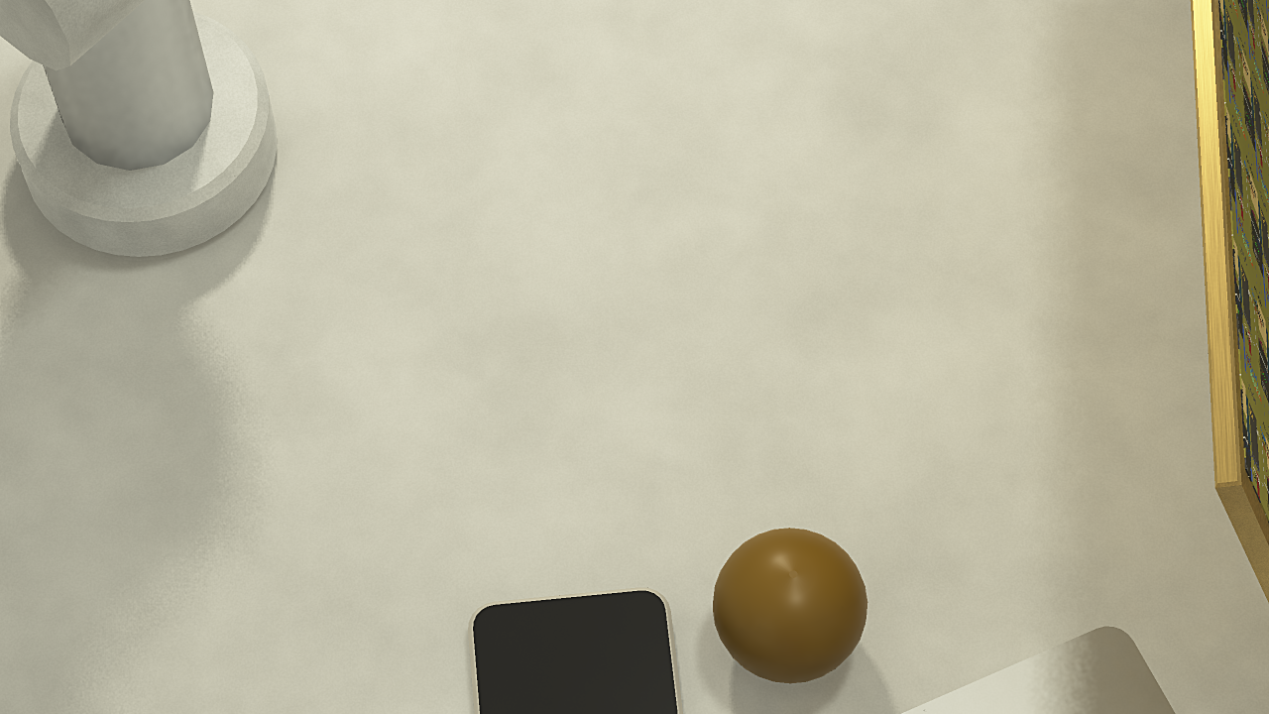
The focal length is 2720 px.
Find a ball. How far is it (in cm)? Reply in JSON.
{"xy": [789, 605], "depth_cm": 97.1}
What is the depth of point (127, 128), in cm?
105.6
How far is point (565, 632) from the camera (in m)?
1.02
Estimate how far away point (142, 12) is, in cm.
100.1
